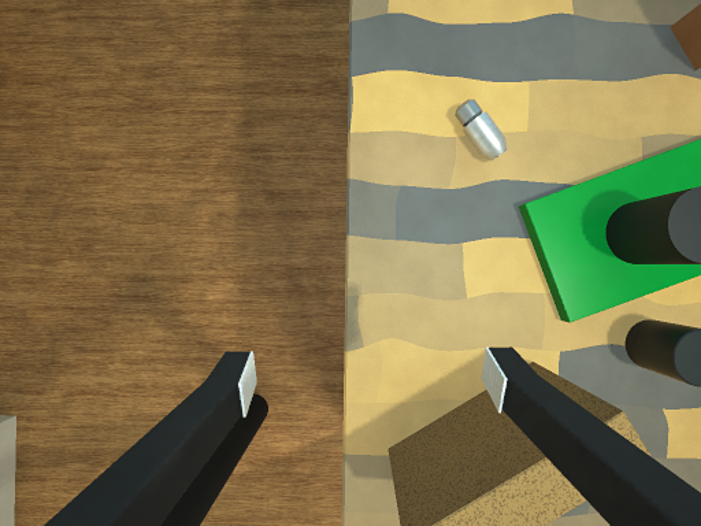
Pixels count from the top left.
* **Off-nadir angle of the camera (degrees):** 1 deg
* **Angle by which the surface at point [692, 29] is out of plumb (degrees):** 0 deg
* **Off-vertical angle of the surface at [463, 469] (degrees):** 0 deg
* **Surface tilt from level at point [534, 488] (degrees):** 0 deg
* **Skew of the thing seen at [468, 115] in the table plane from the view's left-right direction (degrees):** 55 deg
